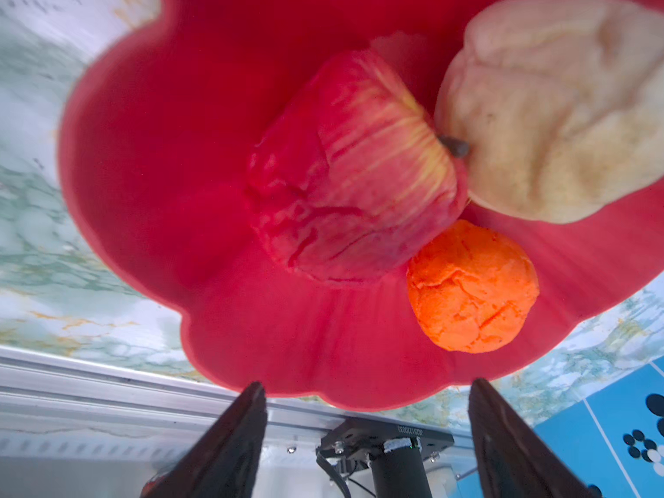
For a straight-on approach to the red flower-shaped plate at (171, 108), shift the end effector 5.1cm to the left and 8.1cm up.
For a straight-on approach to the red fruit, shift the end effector 0.1cm to the left and 6.6cm up.
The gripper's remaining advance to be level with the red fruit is 1.0cm.
